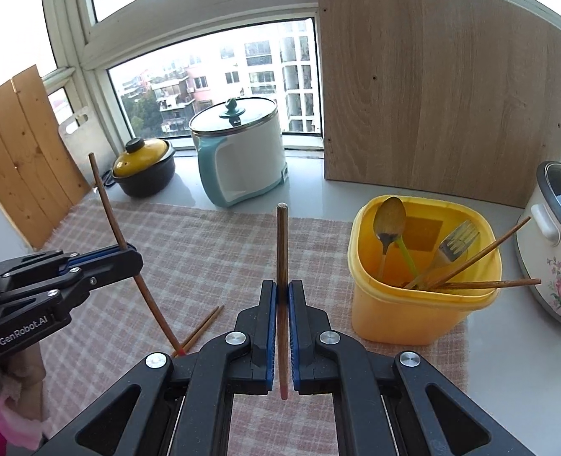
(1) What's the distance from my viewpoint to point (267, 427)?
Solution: 22cm
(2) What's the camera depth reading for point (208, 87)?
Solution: 57cm
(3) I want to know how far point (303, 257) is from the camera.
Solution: 38cm
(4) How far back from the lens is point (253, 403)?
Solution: 24cm
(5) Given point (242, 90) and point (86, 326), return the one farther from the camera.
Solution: Point (242, 90)
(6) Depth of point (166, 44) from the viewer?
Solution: 47cm
